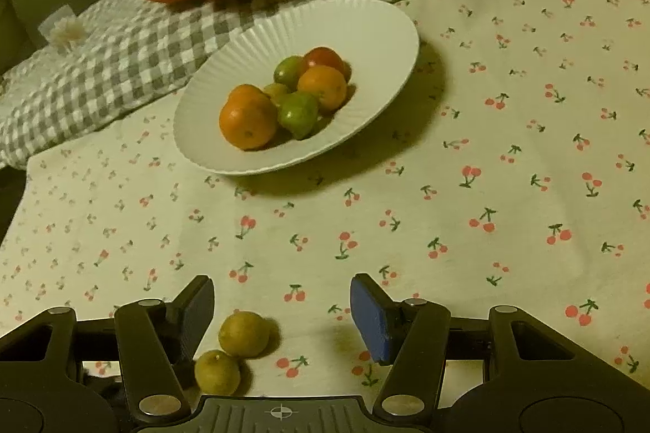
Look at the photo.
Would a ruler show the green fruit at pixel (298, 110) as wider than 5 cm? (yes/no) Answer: No.
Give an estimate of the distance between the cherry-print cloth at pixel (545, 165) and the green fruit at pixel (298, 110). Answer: Looks like 16.3 cm.
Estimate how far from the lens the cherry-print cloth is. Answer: That's 20.7 cm.
